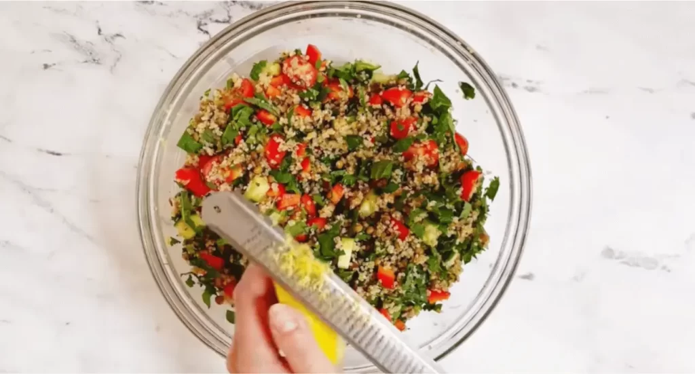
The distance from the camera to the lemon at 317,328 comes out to 0.547 meters.
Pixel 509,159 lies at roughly 0.653 meters from the camera.
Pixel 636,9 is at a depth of 0.665 meters.
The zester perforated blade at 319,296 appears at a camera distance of 0.545 meters.
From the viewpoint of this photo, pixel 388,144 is 0.579 meters away.
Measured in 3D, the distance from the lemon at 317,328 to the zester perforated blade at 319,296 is 0.022 meters.
